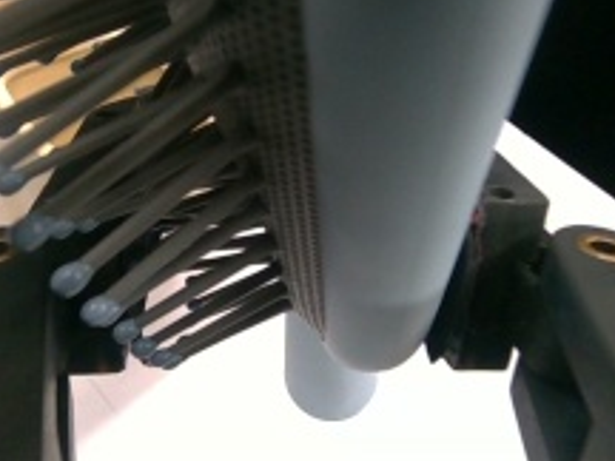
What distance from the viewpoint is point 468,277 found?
92 millimetres

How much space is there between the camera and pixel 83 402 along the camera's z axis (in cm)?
27.8

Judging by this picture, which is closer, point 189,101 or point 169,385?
point 189,101

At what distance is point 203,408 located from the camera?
29.7cm

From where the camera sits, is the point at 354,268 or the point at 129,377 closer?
the point at 354,268

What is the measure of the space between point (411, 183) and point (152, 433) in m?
0.255

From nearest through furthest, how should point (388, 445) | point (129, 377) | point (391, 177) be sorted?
point (391, 177) < point (129, 377) < point (388, 445)

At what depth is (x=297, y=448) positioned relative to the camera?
0.996 feet

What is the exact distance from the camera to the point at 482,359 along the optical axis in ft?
0.324

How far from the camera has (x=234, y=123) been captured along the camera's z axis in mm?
67

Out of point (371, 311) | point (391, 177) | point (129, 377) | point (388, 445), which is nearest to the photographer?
point (391, 177)

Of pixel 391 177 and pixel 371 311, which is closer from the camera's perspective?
pixel 391 177

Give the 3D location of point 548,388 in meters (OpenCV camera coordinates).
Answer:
(0.031, 0.020, 0.085)

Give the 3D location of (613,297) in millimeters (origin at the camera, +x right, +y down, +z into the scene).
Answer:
(34, 7, 74)

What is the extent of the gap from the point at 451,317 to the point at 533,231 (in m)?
0.018

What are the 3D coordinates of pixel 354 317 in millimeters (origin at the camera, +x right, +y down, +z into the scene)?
(6, 11, 83)

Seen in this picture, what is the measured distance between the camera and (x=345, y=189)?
0.064 m

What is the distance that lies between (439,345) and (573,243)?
2.8 centimetres

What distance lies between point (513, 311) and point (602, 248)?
1.5 centimetres

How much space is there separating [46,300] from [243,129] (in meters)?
0.030

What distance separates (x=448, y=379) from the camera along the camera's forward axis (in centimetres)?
35.8

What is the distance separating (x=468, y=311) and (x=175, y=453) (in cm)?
22.3

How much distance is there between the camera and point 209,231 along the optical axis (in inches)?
3.03
